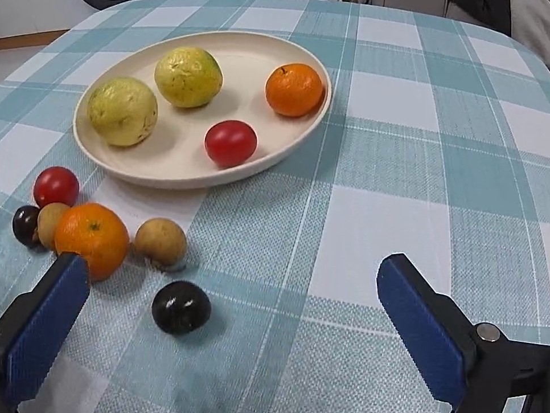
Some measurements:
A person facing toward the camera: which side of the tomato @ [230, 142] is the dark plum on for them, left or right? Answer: right
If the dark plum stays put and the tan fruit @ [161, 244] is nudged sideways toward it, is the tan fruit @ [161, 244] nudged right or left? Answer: left
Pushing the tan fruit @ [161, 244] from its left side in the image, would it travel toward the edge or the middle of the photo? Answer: the middle
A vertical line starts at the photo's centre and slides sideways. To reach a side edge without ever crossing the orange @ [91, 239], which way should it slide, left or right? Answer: right
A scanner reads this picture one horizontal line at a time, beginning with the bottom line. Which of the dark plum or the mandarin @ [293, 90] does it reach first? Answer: the dark plum
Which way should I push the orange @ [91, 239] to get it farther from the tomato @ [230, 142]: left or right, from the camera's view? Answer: left
